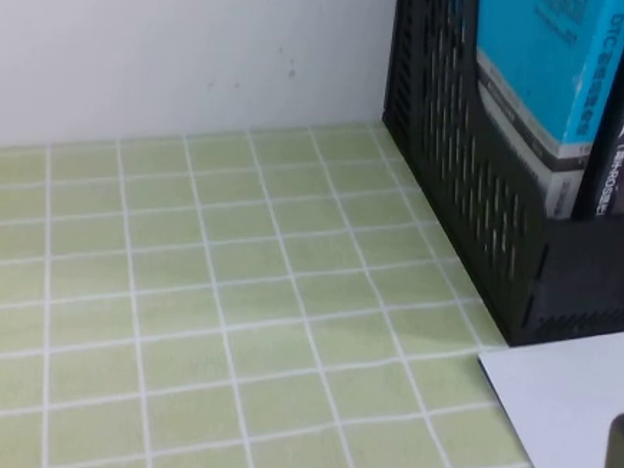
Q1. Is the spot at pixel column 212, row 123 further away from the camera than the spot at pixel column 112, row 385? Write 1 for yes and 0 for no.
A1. 1

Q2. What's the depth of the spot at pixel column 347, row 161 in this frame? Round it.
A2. Roughly 66 centimeters.

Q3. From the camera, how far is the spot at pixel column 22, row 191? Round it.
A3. Roughly 60 centimeters.

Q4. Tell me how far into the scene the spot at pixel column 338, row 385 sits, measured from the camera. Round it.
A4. Roughly 48 centimeters.

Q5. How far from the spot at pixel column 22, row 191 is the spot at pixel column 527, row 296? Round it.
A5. Roughly 34 centimeters.

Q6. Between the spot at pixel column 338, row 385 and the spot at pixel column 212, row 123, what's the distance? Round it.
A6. Roughly 28 centimeters.

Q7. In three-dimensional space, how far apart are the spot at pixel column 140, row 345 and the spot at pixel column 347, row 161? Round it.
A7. Roughly 24 centimeters.

